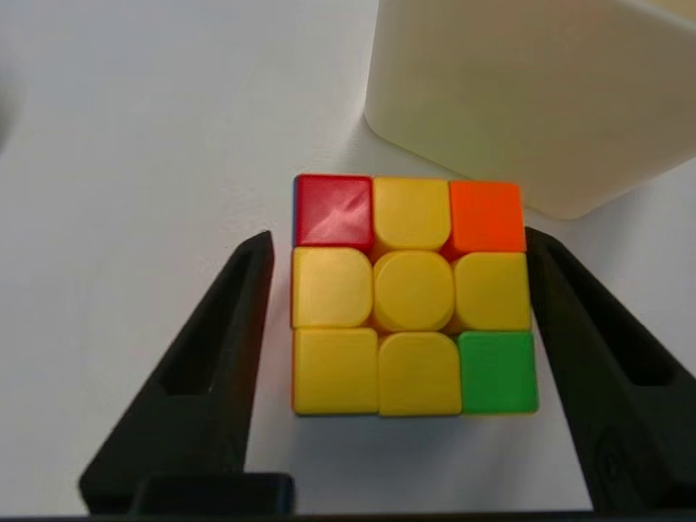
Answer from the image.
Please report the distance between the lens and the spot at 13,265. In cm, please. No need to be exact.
16 cm.
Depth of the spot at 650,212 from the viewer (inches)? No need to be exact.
7 in.
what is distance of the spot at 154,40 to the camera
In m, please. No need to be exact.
0.18 m.
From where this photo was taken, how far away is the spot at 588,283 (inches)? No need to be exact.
4 in.
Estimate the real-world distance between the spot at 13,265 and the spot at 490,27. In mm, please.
162 mm.
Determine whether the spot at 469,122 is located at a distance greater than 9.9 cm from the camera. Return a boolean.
True
